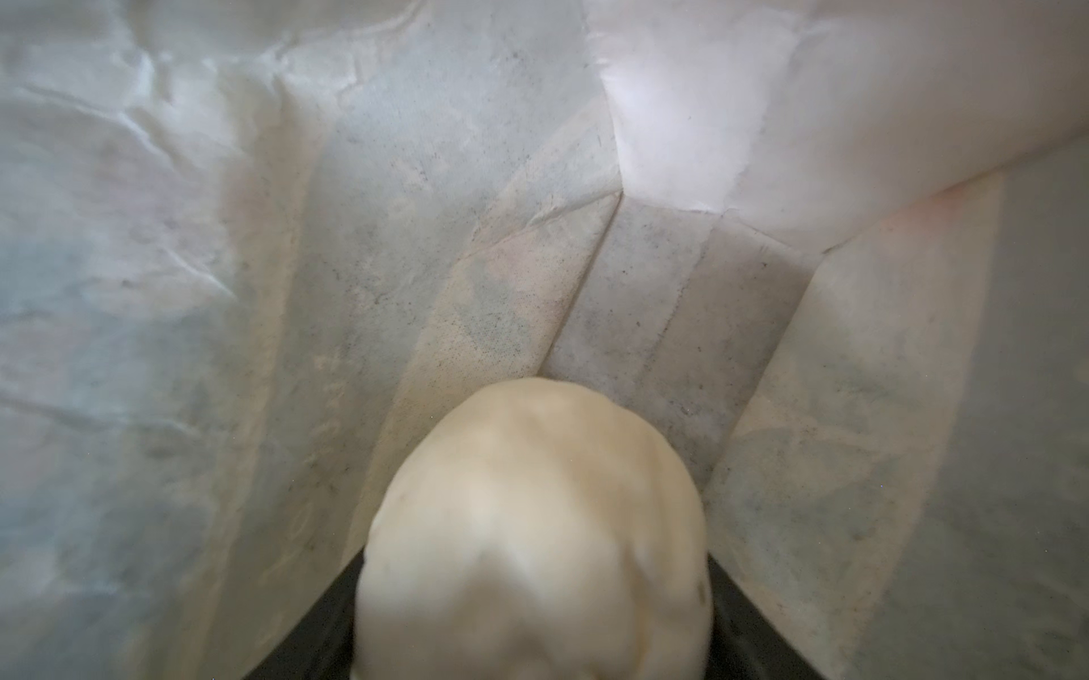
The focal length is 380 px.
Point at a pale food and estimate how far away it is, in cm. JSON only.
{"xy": [534, 530], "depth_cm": 6.2}
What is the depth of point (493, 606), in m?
0.059
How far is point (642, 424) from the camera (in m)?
0.086
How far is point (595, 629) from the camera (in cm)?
5.7
